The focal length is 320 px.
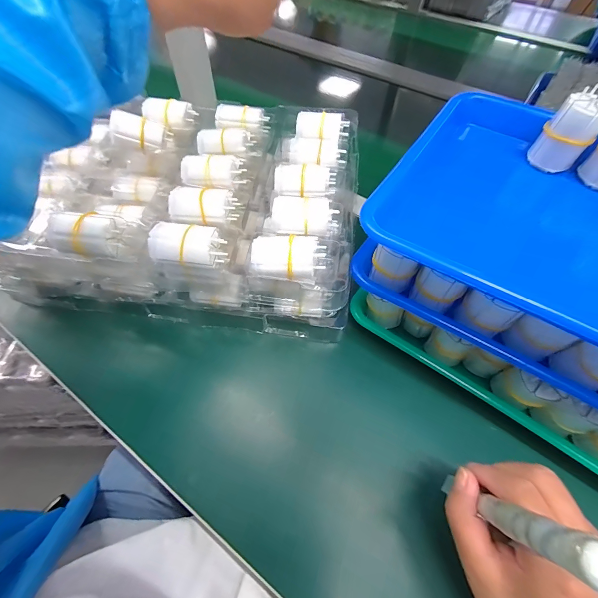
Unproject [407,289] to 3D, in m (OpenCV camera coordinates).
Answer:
(0.105, -0.009, 0.306)

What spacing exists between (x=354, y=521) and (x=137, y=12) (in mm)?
551

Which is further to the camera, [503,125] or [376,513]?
[376,513]

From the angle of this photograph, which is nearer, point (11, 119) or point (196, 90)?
point (11, 119)

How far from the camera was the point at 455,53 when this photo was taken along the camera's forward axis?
1.084 meters

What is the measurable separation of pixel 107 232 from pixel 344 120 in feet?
0.996

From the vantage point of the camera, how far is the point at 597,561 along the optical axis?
0.117 meters

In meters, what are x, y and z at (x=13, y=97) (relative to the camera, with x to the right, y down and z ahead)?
(-0.142, -0.100, 0.157)

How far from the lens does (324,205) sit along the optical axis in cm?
30.6

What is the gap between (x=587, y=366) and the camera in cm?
23.1

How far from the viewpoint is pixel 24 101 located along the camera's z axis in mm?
160

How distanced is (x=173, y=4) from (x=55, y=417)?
0.871m

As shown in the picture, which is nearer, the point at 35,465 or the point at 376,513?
the point at 376,513

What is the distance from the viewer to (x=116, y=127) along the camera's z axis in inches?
13.97

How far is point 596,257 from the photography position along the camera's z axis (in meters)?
0.297

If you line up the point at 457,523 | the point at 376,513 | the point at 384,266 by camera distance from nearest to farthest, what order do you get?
the point at 457,523 < the point at 384,266 < the point at 376,513

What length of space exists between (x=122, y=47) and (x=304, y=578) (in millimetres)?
591

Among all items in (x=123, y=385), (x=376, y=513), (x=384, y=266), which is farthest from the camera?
(x=123, y=385)

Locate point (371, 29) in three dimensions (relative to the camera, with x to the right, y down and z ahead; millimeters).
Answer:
(267, -999, 1172)

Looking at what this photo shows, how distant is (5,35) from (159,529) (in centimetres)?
37.6

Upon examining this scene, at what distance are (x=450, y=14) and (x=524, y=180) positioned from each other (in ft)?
3.492

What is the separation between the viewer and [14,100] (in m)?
0.158

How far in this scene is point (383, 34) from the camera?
1.170 metres
